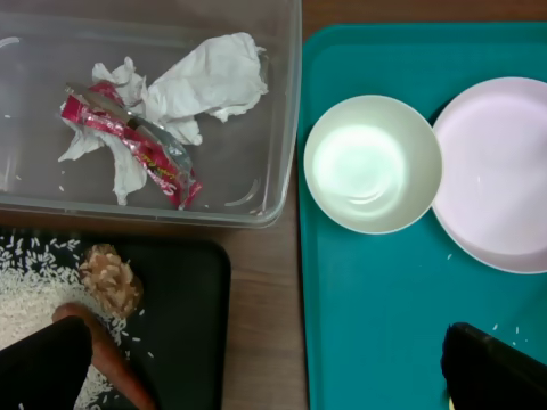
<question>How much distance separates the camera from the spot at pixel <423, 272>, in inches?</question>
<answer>Roughly 13.9 in.</answer>
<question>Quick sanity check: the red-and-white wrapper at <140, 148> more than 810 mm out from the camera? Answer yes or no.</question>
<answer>No.</answer>
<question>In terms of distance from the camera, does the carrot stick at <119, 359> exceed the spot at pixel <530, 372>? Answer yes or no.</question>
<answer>Yes.</answer>
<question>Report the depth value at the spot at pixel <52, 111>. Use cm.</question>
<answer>Roughly 35.0 cm.</answer>
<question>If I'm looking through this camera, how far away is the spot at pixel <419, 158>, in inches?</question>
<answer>Roughly 13.5 in.</answer>
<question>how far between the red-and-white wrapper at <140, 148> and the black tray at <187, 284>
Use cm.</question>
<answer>Roughly 13.0 cm.</answer>
